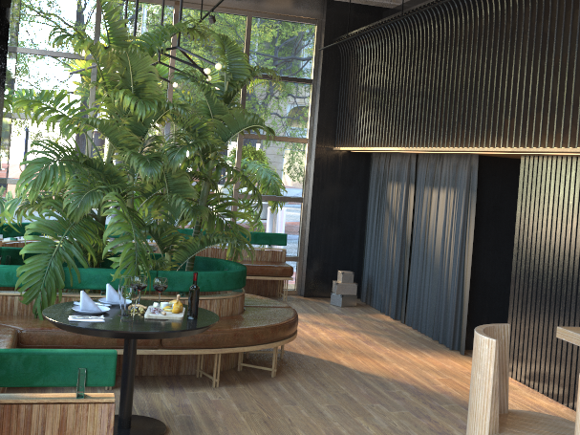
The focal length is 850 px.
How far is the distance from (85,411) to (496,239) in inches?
227

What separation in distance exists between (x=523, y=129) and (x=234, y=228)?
3.05m

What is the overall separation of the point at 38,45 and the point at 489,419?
871cm

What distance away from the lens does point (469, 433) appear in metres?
3.68

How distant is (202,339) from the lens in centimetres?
657

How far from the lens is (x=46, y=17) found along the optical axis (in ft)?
35.0

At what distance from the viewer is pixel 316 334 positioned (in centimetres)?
911

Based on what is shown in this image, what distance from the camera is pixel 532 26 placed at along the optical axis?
6.68 m

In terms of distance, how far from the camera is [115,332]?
498cm

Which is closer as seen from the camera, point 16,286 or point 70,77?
point 16,286

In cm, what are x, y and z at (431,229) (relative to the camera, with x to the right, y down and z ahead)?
(159, 14, 945)

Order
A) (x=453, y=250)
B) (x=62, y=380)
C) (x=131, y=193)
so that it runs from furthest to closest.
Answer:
(x=453, y=250) → (x=131, y=193) → (x=62, y=380)

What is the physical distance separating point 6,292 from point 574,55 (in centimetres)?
466

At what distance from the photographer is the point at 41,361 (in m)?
3.96

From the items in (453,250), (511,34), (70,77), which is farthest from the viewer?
(70,77)

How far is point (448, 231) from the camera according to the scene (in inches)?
353

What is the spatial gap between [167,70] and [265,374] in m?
5.23

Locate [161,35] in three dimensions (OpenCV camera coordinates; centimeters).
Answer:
(-122, -173, 806)

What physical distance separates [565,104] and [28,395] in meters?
4.20

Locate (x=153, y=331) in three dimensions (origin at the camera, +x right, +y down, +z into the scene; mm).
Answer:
(-790, 658, 5025)

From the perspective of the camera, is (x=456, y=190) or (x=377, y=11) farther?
(x=377, y=11)

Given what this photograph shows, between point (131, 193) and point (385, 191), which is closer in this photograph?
point (131, 193)

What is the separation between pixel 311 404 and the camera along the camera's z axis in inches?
253
